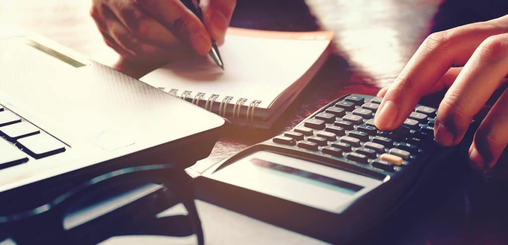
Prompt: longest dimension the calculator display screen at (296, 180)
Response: 7.2 cm

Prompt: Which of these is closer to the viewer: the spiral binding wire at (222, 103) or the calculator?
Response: the calculator

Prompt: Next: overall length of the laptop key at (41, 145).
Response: 1.9 cm

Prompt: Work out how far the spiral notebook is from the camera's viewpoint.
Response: 43.3 cm

